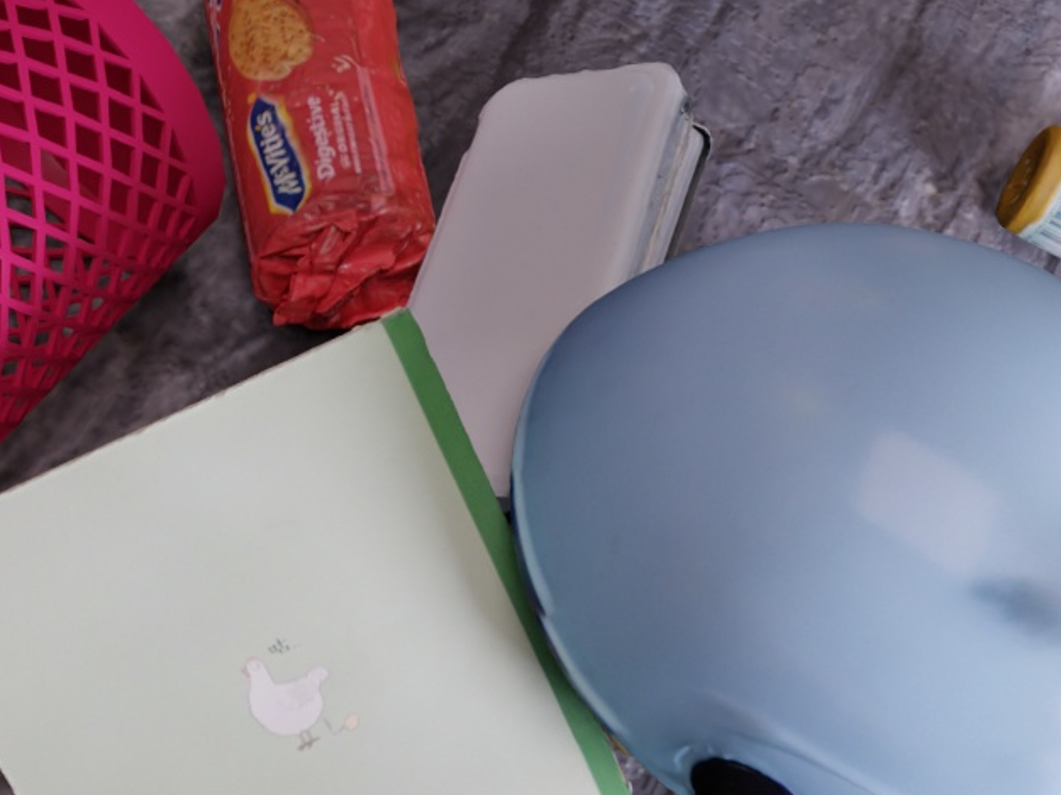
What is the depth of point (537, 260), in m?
0.565
